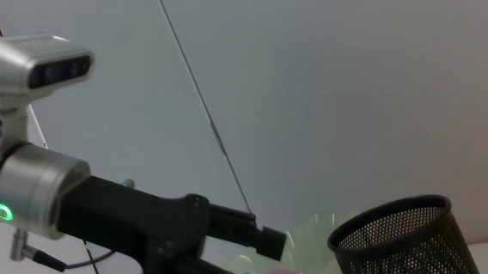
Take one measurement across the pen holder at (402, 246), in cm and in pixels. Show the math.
Actual span ≈ 8.4 cm
Opposite edges: (327, 242), (465, 242)
Span in the image = 465 - 327 = 138 px
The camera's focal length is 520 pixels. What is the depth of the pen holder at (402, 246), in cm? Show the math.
Distance from the camera = focal length * actual span / span in the image = 520 * 8.4 / 138 = 31.7 cm
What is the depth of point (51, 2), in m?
0.85
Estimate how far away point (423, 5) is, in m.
0.49
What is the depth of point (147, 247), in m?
0.36
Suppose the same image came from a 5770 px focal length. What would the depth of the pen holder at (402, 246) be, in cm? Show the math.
Distance from the camera = focal length * actual span / span in the image = 5770 * 8.4 / 138 = 351.2 cm
